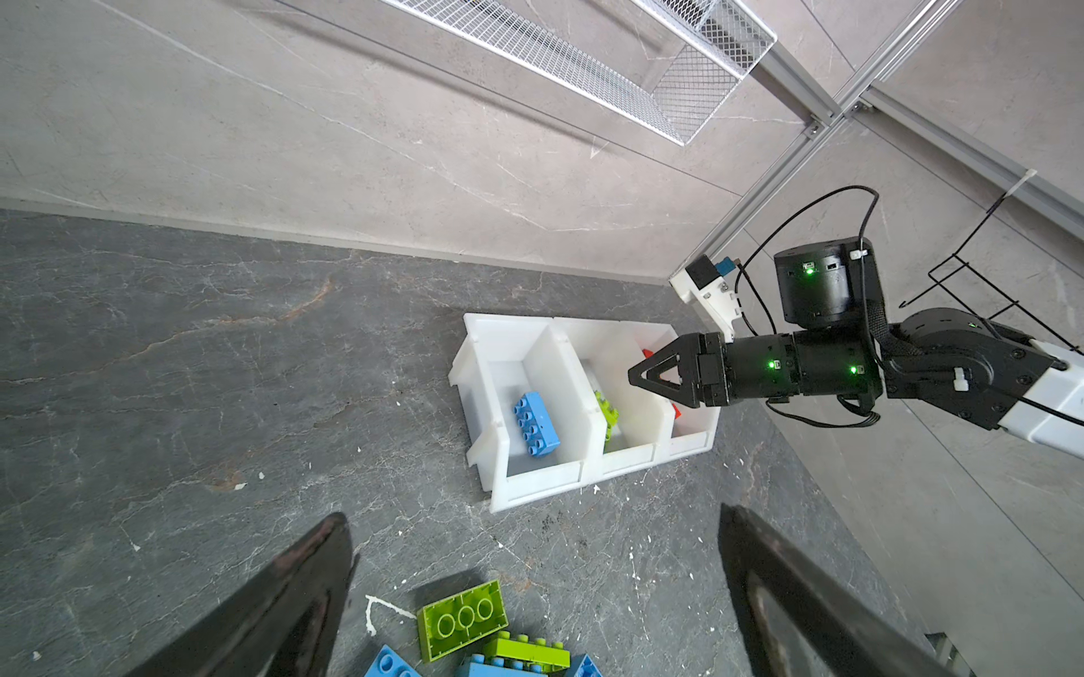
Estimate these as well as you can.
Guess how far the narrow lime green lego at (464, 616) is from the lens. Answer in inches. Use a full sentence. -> The narrow lime green lego at (464, 616) lies at roughly 11.7 in from the camera.
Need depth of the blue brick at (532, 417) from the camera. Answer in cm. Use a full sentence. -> From the viewpoint of this photo, the blue brick at (532, 417) is 43.1 cm away.
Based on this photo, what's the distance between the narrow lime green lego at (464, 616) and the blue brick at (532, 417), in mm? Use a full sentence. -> Measured point to point, the narrow lime green lego at (464, 616) and the blue brick at (532, 417) are 183 mm apart.
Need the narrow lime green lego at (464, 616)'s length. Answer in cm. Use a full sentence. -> A ruler laid along the narrow lime green lego at (464, 616) would read about 6.7 cm.
